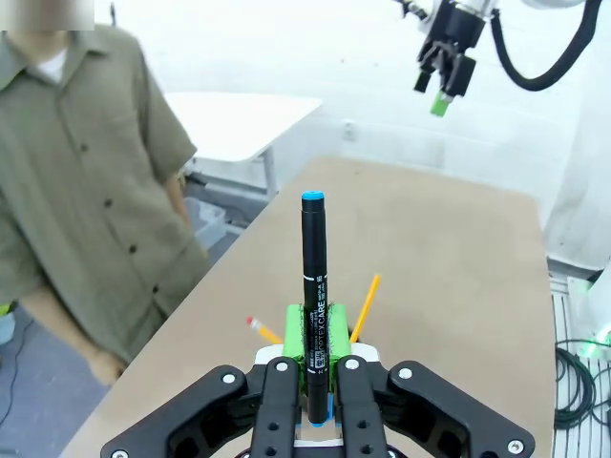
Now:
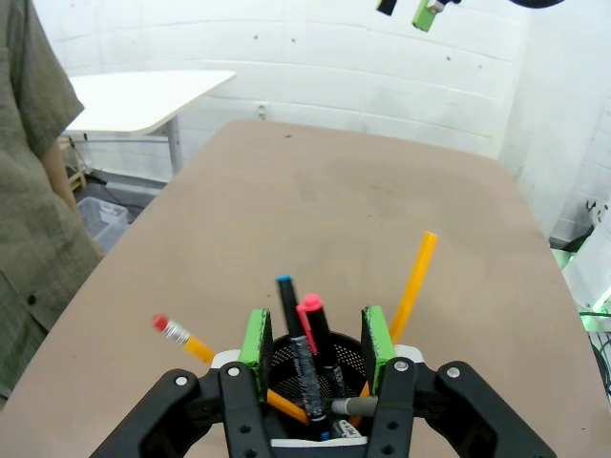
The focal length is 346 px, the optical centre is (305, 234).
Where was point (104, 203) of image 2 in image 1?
[204, 204]
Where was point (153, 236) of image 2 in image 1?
[249, 252]
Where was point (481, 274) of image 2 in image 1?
[479, 299]
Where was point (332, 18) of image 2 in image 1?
[410, 45]
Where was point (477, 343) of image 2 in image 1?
[457, 349]
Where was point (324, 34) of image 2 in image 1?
[403, 60]
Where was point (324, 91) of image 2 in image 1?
[404, 112]
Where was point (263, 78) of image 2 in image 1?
[349, 99]
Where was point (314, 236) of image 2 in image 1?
[360, 260]
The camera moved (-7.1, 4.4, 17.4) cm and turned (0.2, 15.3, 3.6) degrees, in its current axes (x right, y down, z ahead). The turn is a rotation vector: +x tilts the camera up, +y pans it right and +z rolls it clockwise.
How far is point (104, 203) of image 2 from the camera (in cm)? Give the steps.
Same point in image 1: (204, 204)
Lens distortion: too large to triangulate
Depth by eye: about 161.4 cm
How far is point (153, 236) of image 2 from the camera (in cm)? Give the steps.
Same point in image 1: (249, 252)
Lens distortion: too large to triangulate
Depth by eye: about 39.5 cm
